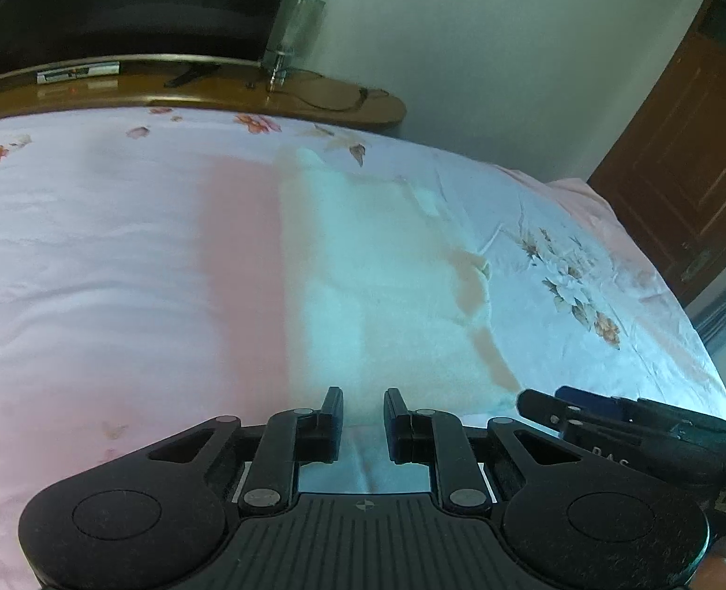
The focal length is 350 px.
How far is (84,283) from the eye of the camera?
0.193m

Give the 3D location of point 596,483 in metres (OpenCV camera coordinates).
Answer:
(0.050, 0.039, 0.054)

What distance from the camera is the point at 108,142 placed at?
0.311 m

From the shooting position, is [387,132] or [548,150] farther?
[548,150]

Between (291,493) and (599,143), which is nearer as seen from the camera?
(291,493)

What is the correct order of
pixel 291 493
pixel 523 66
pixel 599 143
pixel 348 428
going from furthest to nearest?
pixel 599 143 > pixel 523 66 > pixel 348 428 > pixel 291 493

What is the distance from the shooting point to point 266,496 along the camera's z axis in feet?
0.192

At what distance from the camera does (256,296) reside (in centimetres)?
24.9

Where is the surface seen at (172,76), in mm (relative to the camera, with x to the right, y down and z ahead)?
(-488, -569, 672)

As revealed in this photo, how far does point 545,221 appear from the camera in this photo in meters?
0.605

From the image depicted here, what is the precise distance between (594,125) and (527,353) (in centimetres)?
165.6

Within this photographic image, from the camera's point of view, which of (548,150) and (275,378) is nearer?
(275,378)

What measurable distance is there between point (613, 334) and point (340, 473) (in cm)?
48.0

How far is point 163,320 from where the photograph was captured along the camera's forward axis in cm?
20.5

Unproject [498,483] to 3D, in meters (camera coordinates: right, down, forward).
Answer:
(0.035, 0.048, 0.075)

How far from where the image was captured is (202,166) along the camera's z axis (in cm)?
33.6

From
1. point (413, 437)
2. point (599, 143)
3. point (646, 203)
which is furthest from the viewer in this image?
point (599, 143)

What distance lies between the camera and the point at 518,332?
1.136 feet

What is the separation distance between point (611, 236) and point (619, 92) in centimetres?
115.4

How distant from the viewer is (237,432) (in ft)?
0.281

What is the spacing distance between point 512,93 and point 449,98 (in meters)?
0.291

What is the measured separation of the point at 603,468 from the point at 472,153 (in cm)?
155.1

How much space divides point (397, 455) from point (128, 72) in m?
1.071
